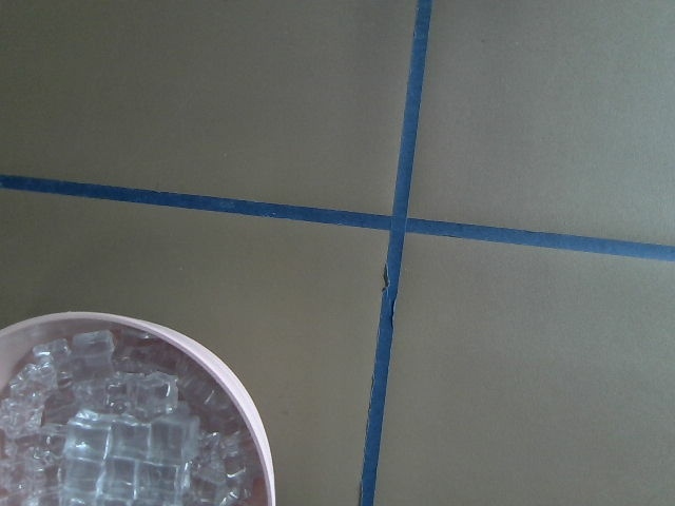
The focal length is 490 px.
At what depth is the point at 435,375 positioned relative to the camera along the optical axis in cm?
33.7

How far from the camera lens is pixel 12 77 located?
0.355m

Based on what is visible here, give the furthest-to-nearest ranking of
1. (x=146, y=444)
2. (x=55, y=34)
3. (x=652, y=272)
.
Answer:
(x=55, y=34) > (x=652, y=272) > (x=146, y=444)

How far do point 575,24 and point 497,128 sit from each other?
8.9 centimetres

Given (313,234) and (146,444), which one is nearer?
(146,444)

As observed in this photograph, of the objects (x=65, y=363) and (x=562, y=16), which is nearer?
(x=65, y=363)

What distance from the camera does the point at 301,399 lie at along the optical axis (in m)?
0.342

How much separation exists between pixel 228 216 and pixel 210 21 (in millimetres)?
140

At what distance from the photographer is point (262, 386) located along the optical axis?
1.126ft

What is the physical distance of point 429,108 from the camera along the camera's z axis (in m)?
0.339

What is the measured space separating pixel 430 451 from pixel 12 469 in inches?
10.62

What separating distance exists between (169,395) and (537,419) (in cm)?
24.3

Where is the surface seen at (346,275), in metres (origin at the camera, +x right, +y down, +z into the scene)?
(0.005, 0.017, 0.341)

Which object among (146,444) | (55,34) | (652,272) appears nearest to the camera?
(146,444)

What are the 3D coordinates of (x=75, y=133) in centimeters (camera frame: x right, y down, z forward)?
(-19.1, -8.6, 35.3)

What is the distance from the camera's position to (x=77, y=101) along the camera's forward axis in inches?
13.88

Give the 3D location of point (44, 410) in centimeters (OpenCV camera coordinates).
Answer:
(-18.2, 9.9, 30.0)

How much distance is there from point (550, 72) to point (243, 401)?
29.2 centimetres

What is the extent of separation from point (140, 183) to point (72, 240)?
0.213 ft

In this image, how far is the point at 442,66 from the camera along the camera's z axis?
339mm

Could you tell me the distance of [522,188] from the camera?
0.335 meters

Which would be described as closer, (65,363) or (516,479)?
(65,363)

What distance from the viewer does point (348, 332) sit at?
0.340 meters
